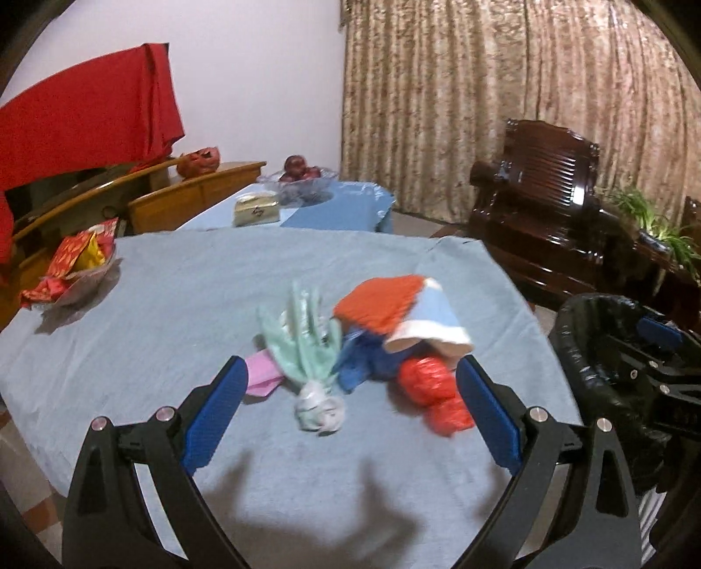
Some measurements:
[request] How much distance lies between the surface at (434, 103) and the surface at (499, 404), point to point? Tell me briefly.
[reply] approx 94.9 inches
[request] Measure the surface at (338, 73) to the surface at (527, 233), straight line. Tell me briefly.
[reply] 90.0 inches or so.
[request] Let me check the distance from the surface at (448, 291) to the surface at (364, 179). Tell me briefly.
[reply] Roughly 93.3 inches.
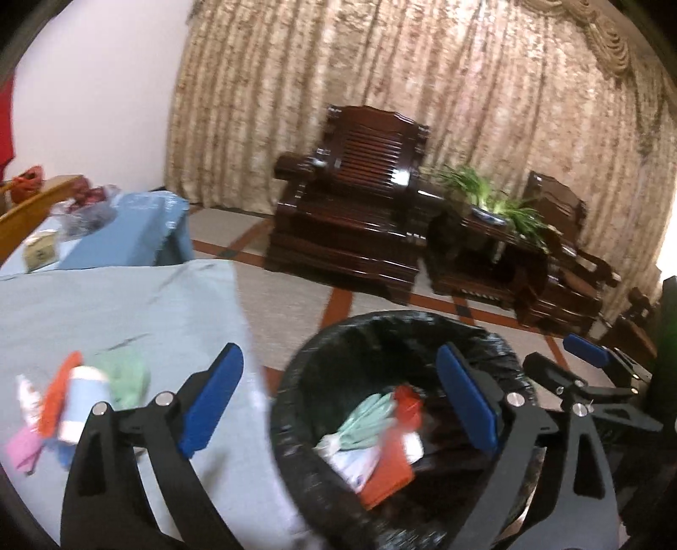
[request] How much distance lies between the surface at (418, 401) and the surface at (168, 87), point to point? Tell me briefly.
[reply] approx 112.1 inches
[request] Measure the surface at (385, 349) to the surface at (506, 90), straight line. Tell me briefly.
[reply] 86.0 inches or so.
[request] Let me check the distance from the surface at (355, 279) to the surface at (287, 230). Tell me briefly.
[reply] Roughly 19.0 inches.
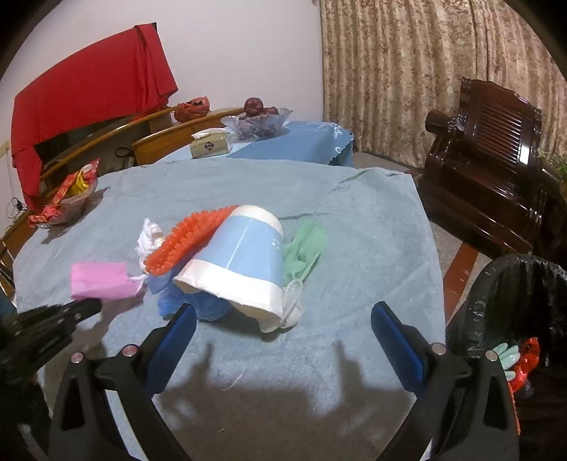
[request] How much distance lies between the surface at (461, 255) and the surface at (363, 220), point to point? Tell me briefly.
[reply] approx 39.8 inches
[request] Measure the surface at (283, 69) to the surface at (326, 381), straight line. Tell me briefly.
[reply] 94.1 inches or so.
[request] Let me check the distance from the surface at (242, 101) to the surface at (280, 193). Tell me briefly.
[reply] Roughly 70.1 inches.
